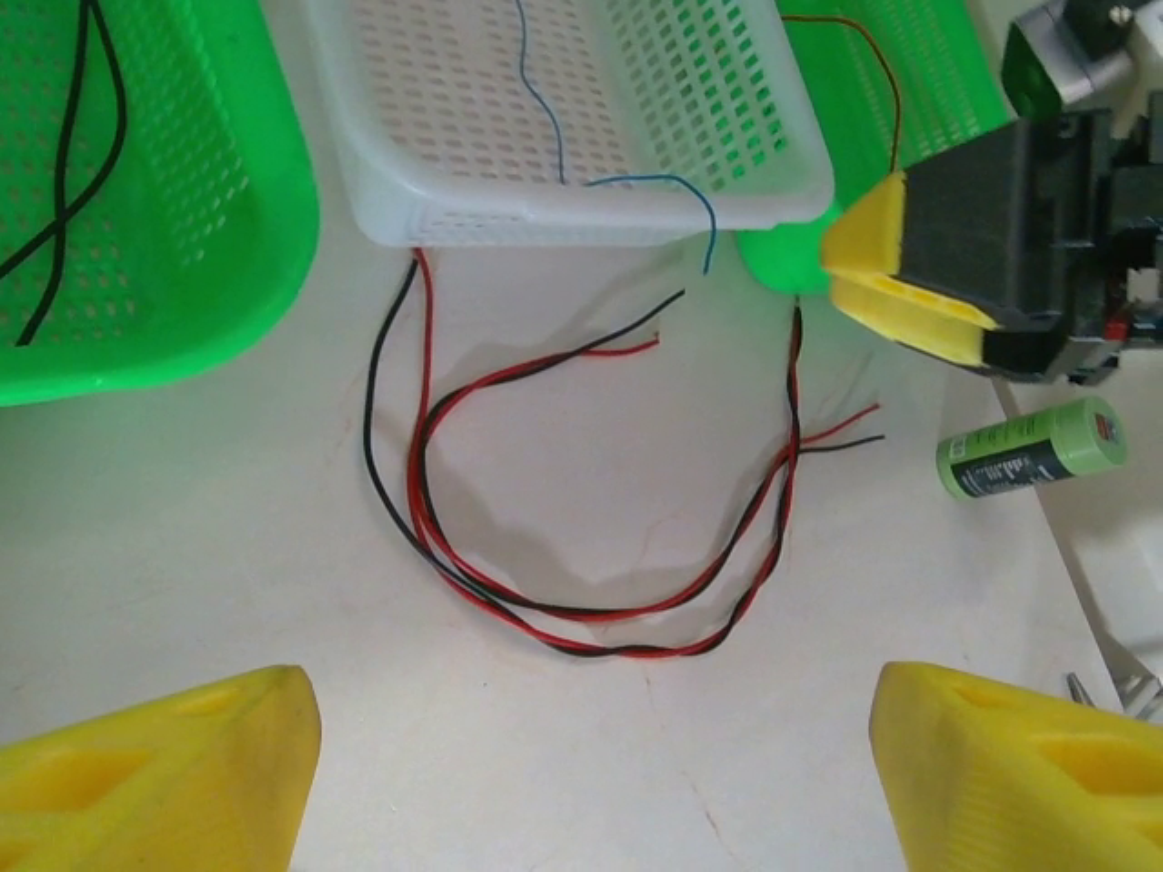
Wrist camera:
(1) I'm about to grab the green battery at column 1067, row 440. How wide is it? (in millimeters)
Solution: 47 millimeters
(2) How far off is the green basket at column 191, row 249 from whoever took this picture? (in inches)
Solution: 10.6 inches
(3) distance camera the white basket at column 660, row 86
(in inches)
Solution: 17.1 inches
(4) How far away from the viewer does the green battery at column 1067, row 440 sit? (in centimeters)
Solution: 46.1 centimeters
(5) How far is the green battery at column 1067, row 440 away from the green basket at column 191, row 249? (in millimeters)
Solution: 507 millimeters
